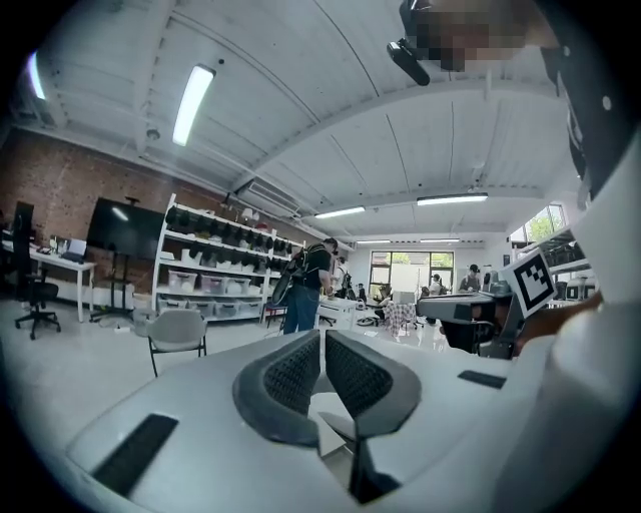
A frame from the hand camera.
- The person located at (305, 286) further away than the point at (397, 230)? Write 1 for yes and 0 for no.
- 0
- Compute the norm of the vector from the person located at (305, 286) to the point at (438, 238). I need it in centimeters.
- around 451.3 centimeters
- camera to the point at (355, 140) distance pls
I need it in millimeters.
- around 1682 millimeters
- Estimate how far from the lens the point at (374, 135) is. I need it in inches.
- around 61.0 inches
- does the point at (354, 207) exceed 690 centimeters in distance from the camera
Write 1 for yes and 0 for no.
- 0
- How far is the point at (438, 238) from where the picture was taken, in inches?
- around 159.0 inches
